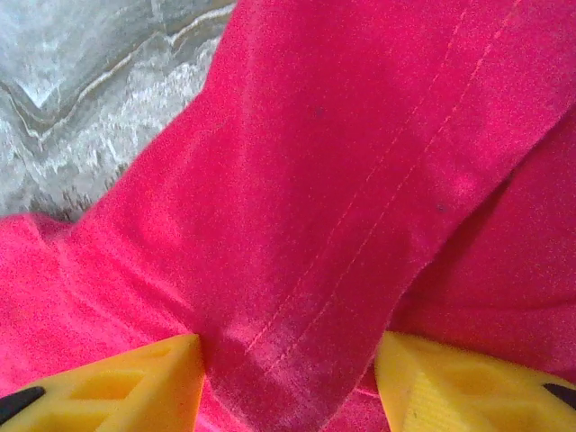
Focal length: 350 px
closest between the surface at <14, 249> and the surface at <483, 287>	the surface at <483, 287>
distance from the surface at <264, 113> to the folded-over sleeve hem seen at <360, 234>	3.6 cm
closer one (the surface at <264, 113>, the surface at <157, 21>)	the surface at <264, 113>
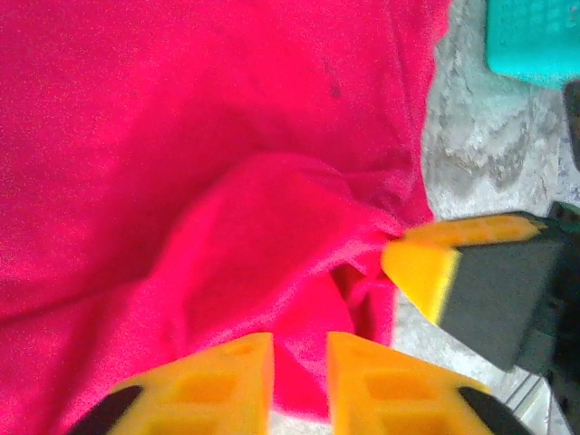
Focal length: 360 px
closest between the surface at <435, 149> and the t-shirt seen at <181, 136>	the t-shirt seen at <181, 136>
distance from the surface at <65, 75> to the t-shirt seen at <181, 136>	4.6 cm
